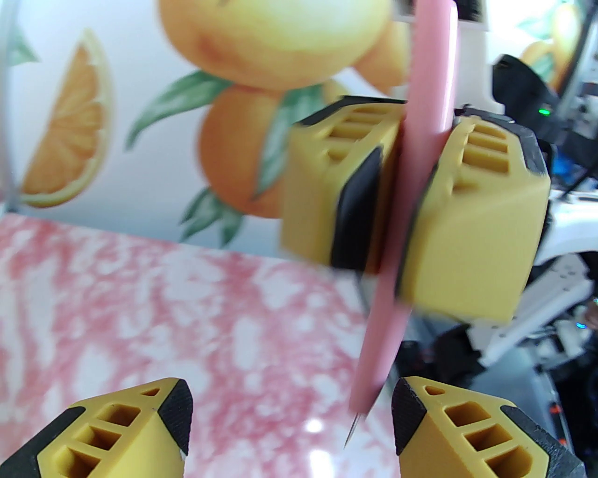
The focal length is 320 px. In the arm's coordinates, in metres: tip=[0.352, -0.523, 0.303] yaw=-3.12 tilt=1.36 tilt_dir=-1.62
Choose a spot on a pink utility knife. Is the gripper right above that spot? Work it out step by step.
Pink utility knife: at (430, 105)
Where the gripper would land: (274, 385)
Offset right in the picture ≈ 0.014 m
Offset up in the picture ≈ 0.028 m
Picture right, in the arm's axes = (cos(yaw), sin(yaw)) = (cos(-3.12), sin(-3.12)) = (-1.000, -0.022)
Picture up, in the arm's axes = (-sin(yaw), cos(yaw)) = (0.022, -1.000)
Move = offset right × picture right + offset up × picture up = 0.014 × (-1.000, -0.022) + 0.028 × (0.022, -1.000) = (-0.013, -0.028) m
Target = tip + move = (0.352, -0.523) + (-0.013, -0.028) = (0.339, -0.551) m
Length of the move = √((-0.013)² + (-0.028)²) = 0.031 m
Lined up (within 0.02 m)? 0.031 ≥ 0.02, so no
